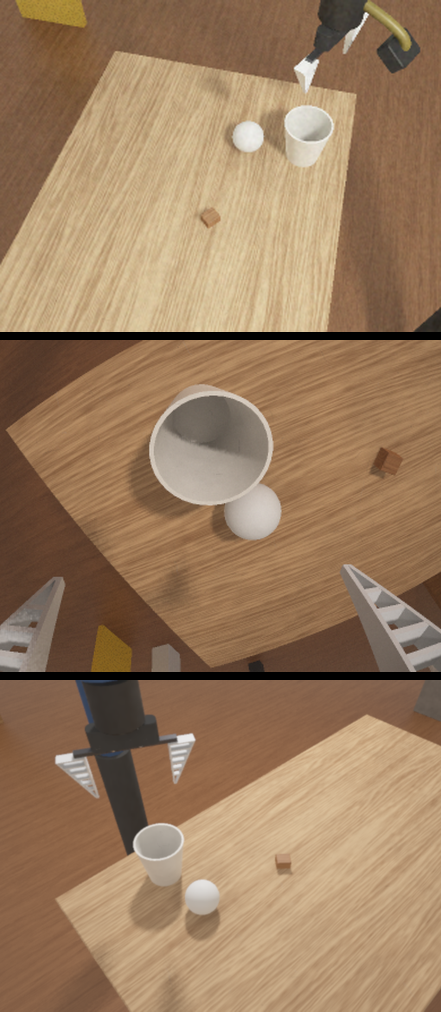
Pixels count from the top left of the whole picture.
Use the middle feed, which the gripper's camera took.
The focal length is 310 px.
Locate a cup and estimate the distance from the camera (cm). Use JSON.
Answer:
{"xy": [210, 446], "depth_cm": 28.0}

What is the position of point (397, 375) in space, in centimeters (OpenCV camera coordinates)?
(19.0, -13.6, 27.3)

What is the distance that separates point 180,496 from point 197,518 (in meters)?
0.12

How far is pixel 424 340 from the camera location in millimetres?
252

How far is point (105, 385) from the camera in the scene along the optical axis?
0.25 metres

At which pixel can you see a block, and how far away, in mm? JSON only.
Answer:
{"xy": [388, 462], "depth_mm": 308}

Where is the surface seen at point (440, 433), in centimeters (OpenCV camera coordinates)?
(27.9, -9.0, 31.7)

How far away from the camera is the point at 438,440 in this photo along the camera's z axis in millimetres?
322

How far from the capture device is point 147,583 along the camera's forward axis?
15.11 inches

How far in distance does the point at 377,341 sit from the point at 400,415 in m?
0.09

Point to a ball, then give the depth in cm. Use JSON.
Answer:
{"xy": [253, 514], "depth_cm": 27.8}

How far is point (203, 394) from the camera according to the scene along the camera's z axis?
0.591ft

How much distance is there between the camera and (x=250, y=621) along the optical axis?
1.500 ft

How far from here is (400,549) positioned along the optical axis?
418 millimetres

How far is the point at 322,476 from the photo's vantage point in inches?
12.94

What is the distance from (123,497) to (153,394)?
11.3 cm
